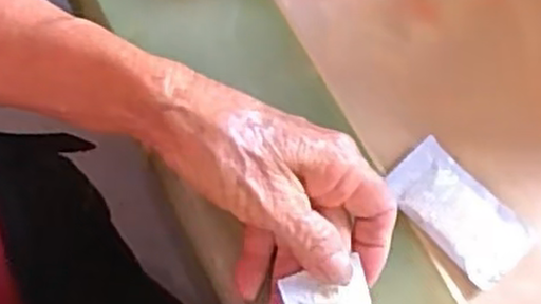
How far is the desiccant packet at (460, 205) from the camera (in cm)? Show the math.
Endpoints: (405, 156), (513, 269)
Real size ≈ 7.7 cm
Size in pixels = √((513 − 405)² + (269 − 156)²) = 156 px
Focal length ≈ 780 px
Distance = focal length × real size ÷ size in pixels = 780 × 7.7 ÷ 156 = 38.5 cm
